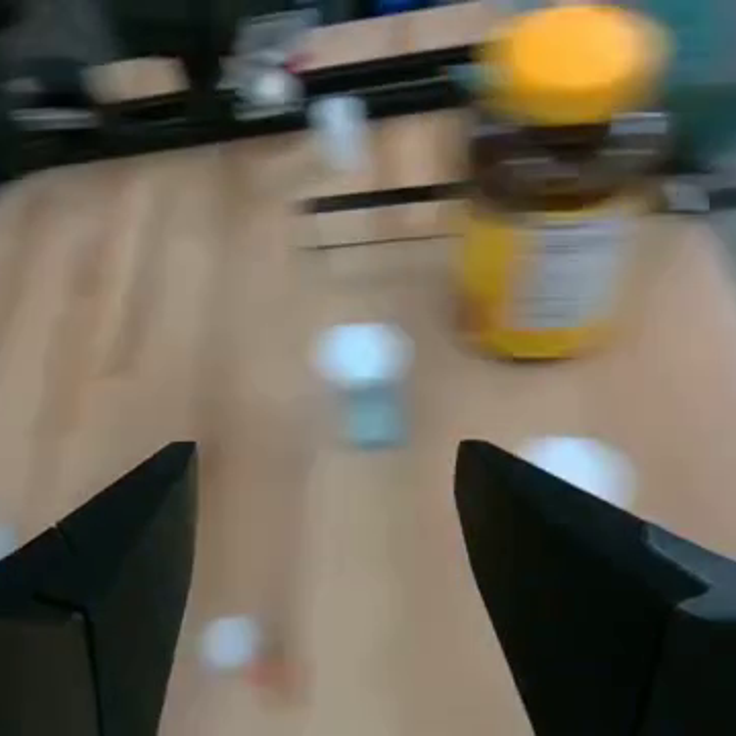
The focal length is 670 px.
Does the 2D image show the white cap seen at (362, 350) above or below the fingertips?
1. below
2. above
2. above
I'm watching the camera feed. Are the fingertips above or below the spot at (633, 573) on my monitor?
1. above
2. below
1. above
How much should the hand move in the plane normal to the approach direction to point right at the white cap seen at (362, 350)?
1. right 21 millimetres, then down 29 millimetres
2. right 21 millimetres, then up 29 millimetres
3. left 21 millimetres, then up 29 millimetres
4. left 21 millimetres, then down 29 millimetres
1. right 21 millimetres, then down 29 millimetres
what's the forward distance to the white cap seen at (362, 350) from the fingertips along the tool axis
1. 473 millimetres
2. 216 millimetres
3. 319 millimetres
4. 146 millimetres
4. 146 millimetres
